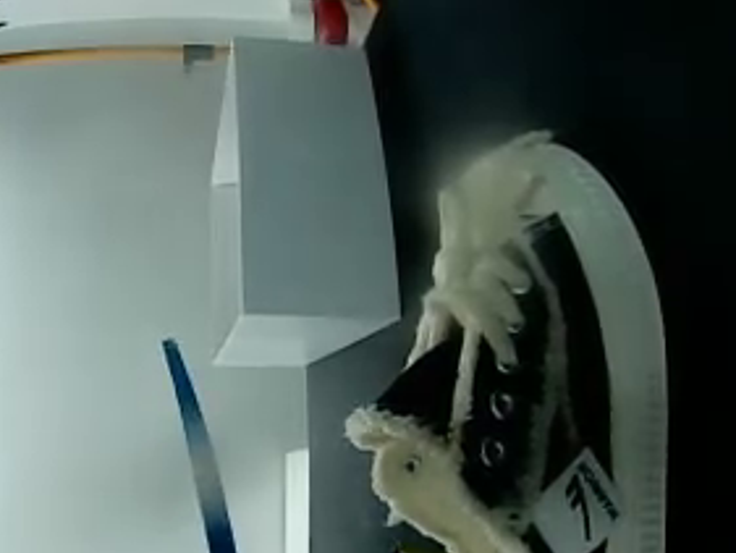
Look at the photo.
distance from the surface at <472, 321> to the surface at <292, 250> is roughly 28.2 cm
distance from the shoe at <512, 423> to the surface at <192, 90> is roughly 193.4 cm
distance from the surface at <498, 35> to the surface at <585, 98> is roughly 9.6 cm
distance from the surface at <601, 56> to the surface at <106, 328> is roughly 153.6 cm
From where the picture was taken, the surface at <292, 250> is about 46.6 cm away.
